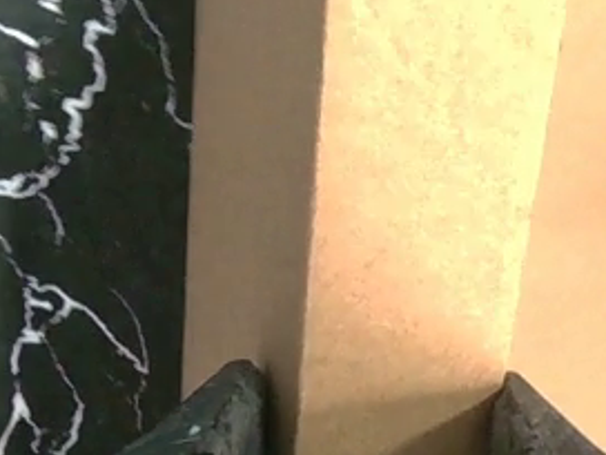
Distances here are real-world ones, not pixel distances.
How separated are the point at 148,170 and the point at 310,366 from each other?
0.131 meters

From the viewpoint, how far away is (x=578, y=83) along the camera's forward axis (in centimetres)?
29.6

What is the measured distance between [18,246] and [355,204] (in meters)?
0.137

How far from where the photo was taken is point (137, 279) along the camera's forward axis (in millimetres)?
251

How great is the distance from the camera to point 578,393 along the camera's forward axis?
0.336 m

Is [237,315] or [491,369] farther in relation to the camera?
[237,315]

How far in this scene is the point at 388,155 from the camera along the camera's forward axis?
0.118m

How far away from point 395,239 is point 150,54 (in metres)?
0.131

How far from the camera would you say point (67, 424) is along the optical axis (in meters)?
0.255

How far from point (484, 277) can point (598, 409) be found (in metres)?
0.243

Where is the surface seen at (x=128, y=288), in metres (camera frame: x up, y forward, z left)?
(-0.016, 0.251, 0.044)

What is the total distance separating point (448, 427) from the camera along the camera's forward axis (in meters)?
0.130

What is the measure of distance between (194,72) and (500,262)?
0.130 metres

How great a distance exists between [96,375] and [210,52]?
0.094 m

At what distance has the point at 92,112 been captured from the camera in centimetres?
23.3

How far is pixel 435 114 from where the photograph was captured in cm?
11.7

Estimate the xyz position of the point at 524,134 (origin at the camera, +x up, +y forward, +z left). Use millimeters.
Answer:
(12, 120, -28)

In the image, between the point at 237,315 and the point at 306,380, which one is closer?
the point at 306,380

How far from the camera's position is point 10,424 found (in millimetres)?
247

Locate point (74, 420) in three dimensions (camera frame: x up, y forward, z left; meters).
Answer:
(-0.050, 0.255, 0.059)
